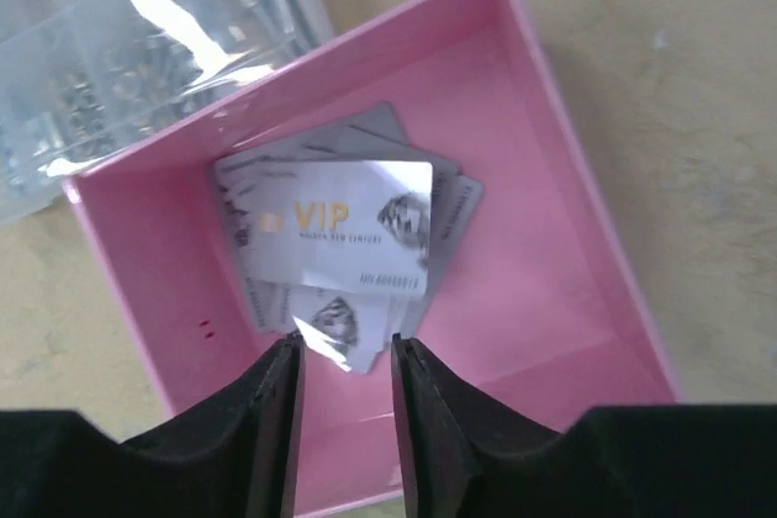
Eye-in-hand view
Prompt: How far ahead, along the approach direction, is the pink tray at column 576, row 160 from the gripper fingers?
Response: 47mm

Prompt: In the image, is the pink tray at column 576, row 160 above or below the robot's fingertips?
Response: above

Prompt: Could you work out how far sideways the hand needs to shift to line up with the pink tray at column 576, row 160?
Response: right by 69mm

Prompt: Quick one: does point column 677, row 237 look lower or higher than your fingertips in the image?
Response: higher

